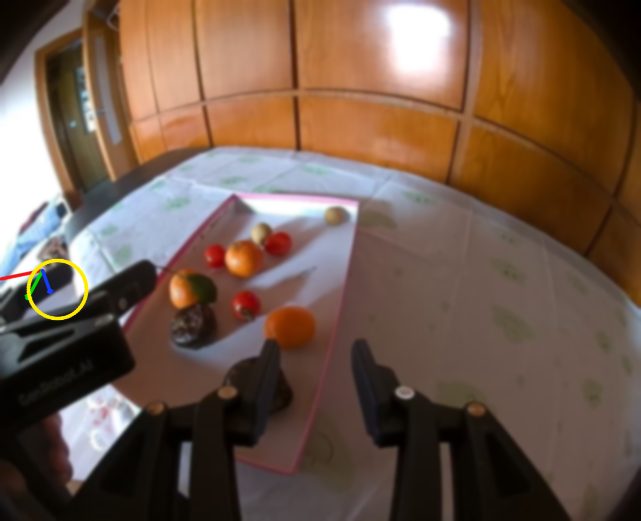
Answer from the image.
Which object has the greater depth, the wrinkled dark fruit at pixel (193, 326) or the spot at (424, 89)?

the spot at (424, 89)

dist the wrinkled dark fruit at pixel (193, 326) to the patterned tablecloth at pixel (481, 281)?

315 millimeters

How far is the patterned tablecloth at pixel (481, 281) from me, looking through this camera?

254 millimeters

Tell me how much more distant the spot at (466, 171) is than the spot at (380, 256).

110 millimeters

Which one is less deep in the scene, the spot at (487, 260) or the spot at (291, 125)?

the spot at (487, 260)

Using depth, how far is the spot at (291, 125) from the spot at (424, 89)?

341 millimeters

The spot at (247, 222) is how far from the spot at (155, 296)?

164 millimeters

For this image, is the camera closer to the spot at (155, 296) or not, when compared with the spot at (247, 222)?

yep

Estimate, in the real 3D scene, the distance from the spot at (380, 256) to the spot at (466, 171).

315 millimeters

